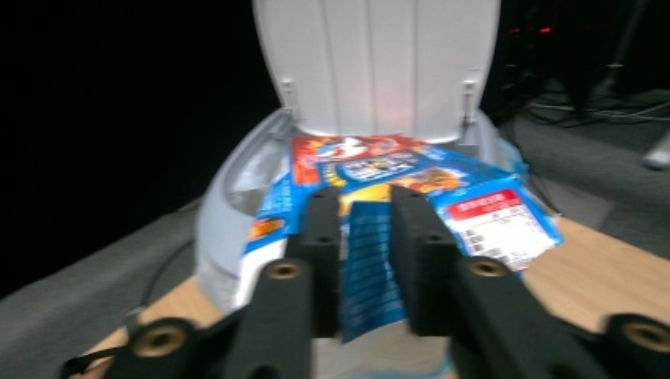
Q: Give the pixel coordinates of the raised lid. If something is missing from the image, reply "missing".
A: <378, 63>
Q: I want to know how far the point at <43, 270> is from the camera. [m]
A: 1.37 m
